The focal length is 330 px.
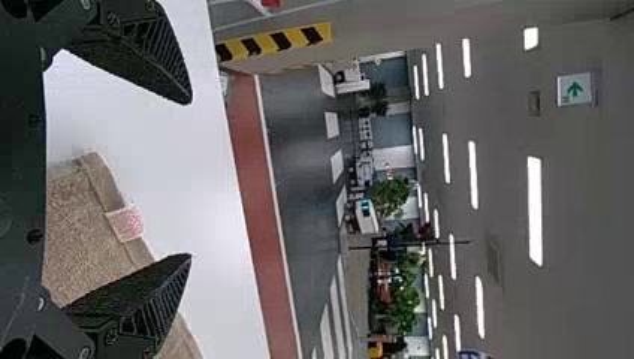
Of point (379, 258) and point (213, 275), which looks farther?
point (379, 258)

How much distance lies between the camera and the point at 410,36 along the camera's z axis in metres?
2.112

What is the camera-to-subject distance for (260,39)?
191.5 cm

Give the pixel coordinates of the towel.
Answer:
(82, 240)

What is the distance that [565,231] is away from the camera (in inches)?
121.64

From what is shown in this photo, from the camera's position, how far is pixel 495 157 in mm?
4853

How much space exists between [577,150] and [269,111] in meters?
2.807

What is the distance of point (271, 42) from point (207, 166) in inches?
68.26

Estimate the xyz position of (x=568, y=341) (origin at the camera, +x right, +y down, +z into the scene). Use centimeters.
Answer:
(252.8, 164.4, 321.9)

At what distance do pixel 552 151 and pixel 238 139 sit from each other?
304.1cm

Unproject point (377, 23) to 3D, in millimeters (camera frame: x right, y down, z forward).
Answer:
(335, -860, 1788)

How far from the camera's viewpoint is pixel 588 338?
289.1 centimetres

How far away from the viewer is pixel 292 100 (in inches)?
163.11

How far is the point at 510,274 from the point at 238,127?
14.406 feet

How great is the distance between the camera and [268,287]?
2739 millimetres

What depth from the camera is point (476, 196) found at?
19.368ft

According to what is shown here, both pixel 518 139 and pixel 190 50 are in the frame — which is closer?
pixel 190 50
